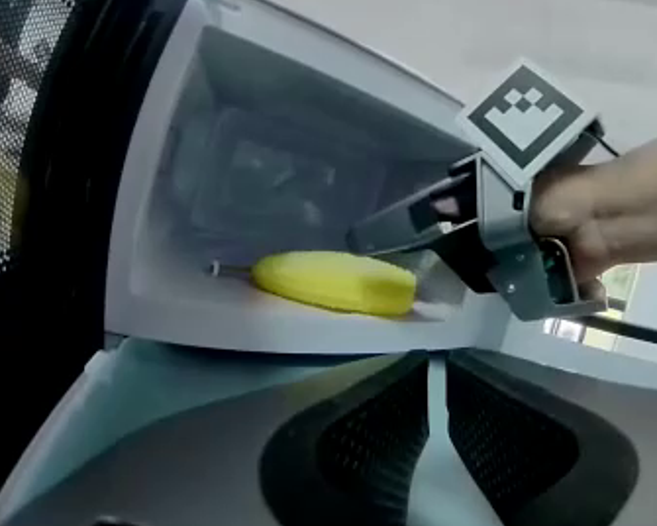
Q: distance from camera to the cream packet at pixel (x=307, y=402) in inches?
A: no cream packet visible
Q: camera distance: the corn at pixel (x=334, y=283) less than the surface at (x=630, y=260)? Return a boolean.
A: false
